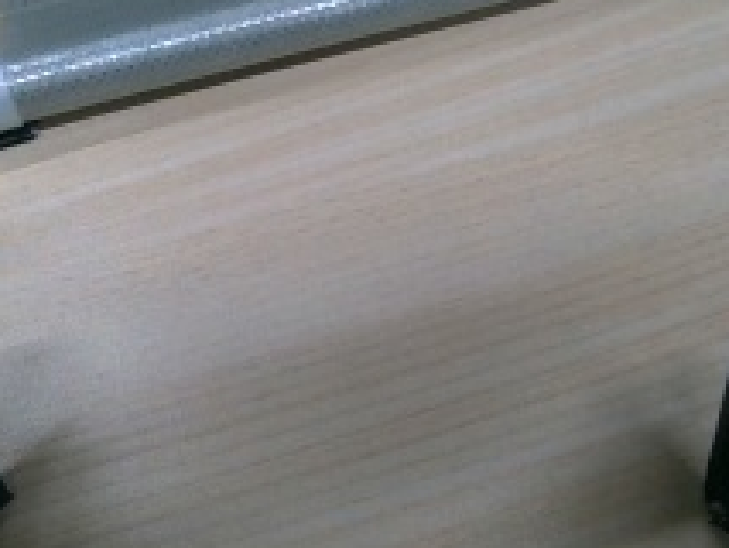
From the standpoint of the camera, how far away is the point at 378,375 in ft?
0.35

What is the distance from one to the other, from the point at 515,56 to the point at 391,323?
0.06 m

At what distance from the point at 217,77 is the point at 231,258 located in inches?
1.45

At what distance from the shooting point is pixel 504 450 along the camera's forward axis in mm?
102

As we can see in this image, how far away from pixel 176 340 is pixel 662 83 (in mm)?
94

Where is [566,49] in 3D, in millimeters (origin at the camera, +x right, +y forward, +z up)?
(35, 139, 40)

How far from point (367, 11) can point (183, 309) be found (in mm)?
61

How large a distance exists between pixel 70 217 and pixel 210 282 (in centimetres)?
2.6

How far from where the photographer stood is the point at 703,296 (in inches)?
4.59

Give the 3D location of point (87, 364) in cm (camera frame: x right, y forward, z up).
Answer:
(-4.0, 10.3, -1.3)

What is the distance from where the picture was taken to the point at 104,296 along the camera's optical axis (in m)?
0.11

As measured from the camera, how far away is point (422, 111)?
130 millimetres

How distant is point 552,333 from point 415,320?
0.065 ft

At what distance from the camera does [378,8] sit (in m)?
0.13

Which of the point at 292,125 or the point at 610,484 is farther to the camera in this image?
the point at 292,125

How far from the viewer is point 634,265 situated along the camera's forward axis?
4.66 inches

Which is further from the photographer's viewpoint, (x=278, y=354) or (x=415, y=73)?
(x=415, y=73)

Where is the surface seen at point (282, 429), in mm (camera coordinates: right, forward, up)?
(-11, 101, -21)

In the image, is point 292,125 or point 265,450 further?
point 292,125

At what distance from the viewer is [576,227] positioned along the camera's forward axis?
0.12 m

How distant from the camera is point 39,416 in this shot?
98mm
